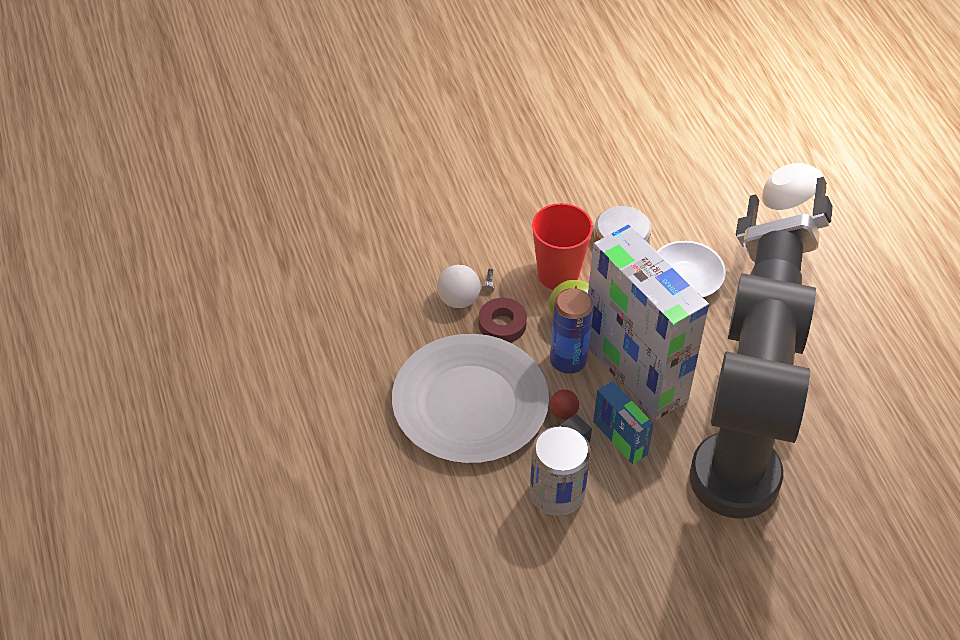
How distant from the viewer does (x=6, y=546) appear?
1906 mm

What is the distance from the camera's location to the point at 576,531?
192.9cm

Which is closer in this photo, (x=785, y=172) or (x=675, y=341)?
(x=675, y=341)

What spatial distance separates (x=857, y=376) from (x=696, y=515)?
337mm

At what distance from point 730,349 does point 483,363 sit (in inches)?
14.01

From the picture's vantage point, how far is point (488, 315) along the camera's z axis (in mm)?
2124

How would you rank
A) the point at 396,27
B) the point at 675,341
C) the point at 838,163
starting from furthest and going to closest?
the point at 396,27 > the point at 838,163 > the point at 675,341

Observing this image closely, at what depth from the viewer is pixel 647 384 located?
200.5 cm

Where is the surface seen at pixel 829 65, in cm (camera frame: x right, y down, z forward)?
(58.9, -42.9, 248.5)

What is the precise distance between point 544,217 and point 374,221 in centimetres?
28.0

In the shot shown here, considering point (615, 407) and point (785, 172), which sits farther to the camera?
point (785, 172)

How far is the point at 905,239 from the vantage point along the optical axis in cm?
224.7

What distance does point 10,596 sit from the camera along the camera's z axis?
1.86 m

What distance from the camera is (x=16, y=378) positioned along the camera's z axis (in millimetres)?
2069

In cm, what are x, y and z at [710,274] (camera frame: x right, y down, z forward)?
(34.2, -6.8, 219.1)

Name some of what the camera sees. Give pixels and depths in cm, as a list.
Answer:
- bowl (695, 265): 220.6 cm
- cup (560, 233): 217.4 cm

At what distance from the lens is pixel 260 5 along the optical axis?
256.2cm

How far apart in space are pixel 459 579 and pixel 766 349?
485 mm
